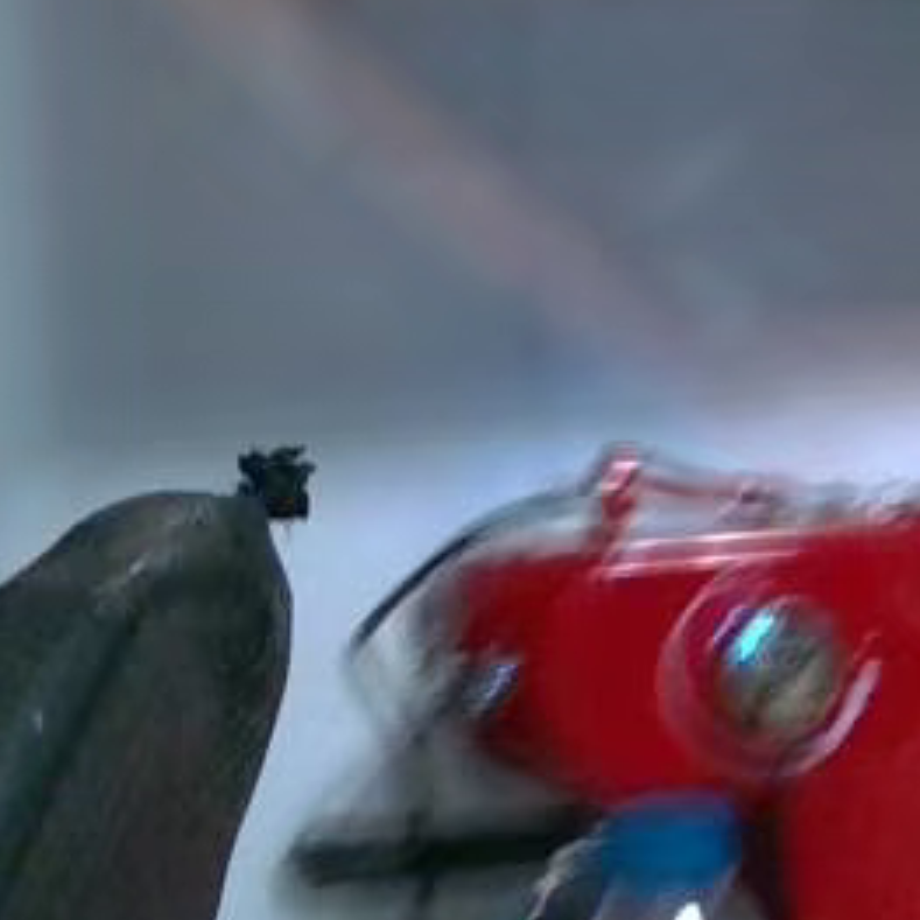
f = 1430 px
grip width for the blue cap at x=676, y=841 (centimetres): 2.1
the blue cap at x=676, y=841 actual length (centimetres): 3.2
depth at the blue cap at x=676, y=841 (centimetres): 32.4
